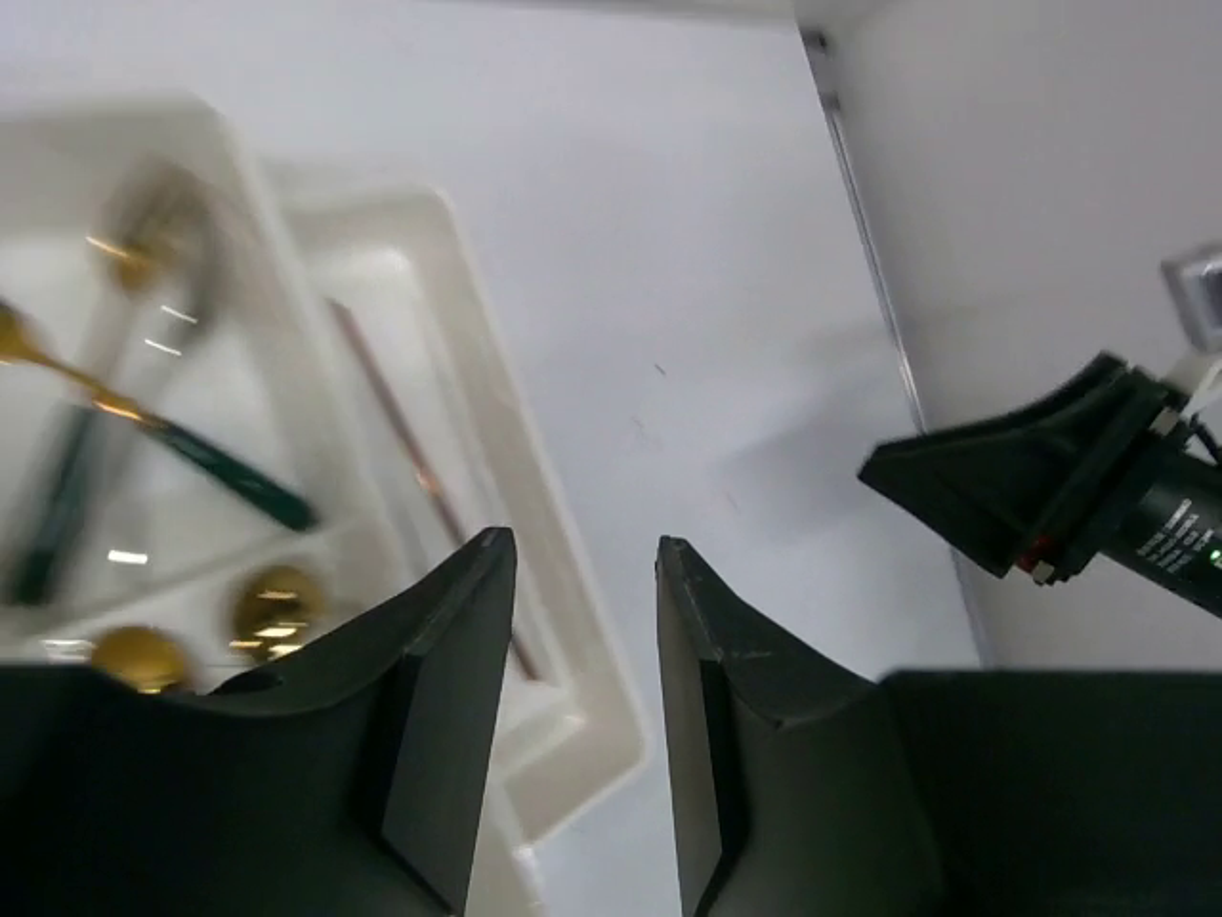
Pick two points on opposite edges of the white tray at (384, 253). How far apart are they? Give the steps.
Real size: about 31.7 cm
Opposite edges: (363, 191), (590, 802)
Apparent size = sqrt((590 - 363)^2 + (802 - 191)^2) = 652 px
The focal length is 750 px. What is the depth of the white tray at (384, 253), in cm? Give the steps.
Depth = focal length * real size / apparent size = 750 * 31.7 / 652 = 36.5 cm
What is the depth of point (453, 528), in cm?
40.7
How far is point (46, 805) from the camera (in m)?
0.03
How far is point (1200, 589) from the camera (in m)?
0.30
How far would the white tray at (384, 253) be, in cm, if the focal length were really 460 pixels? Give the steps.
Depth = focal length * real size / apparent size = 460 * 31.7 / 652 = 22.4 cm
